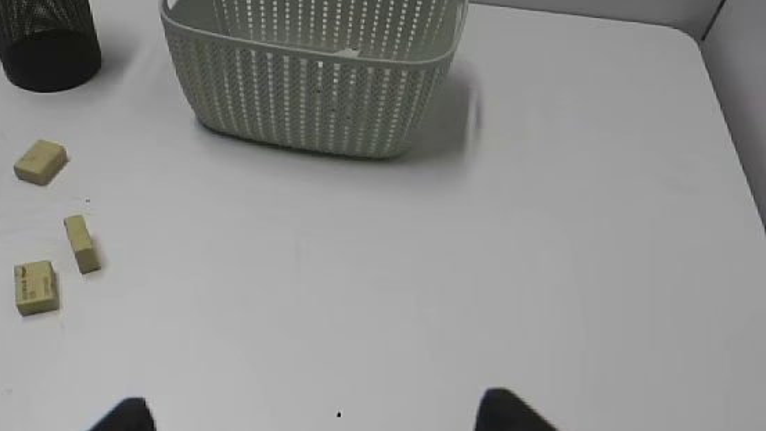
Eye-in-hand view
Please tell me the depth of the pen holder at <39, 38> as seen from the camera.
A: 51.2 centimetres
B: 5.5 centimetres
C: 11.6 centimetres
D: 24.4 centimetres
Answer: A: 51.2 centimetres
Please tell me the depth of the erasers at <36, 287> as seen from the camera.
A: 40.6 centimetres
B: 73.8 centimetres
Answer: A: 40.6 centimetres
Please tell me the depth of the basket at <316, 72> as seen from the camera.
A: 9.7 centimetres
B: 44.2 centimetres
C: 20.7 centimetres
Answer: B: 44.2 centimetres
